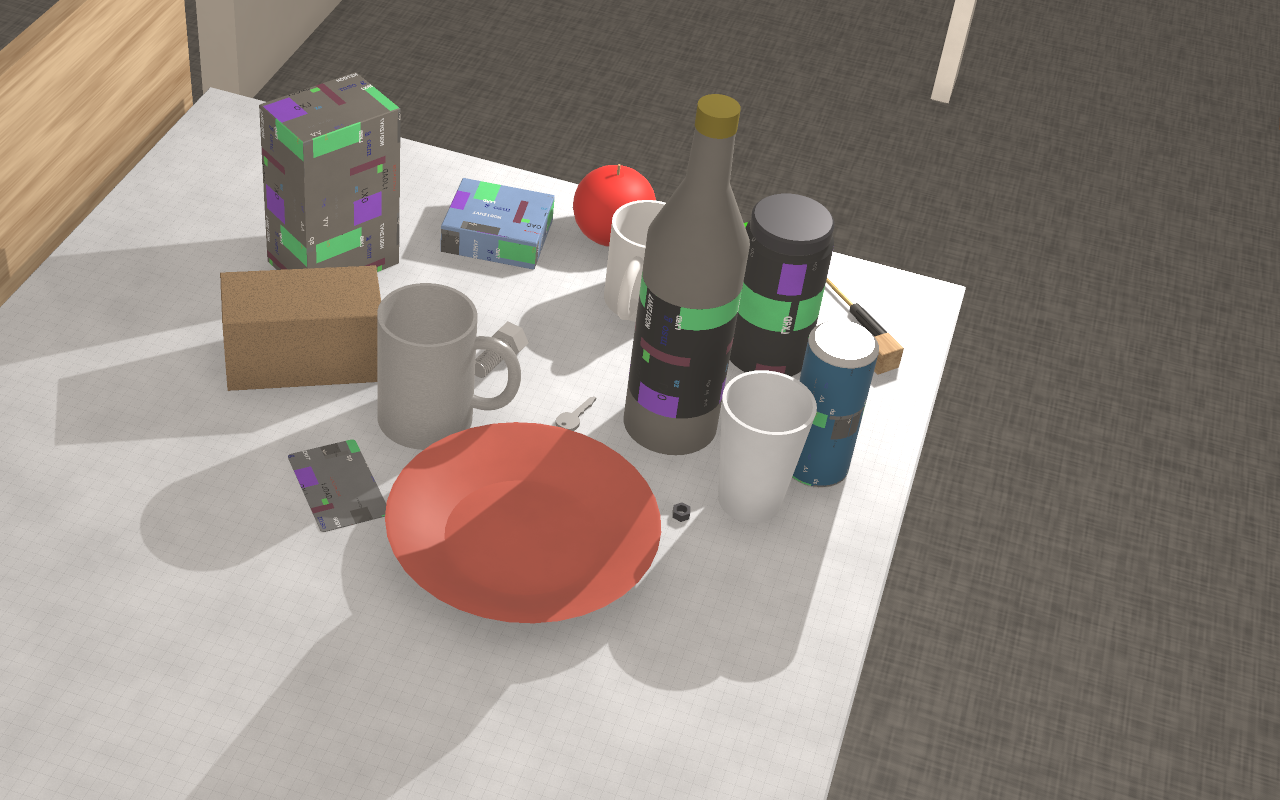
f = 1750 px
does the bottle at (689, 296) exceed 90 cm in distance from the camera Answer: yes
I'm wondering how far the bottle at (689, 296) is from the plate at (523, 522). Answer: 21 cm
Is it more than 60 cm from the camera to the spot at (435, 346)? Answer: yes
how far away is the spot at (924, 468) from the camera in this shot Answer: 230 cm
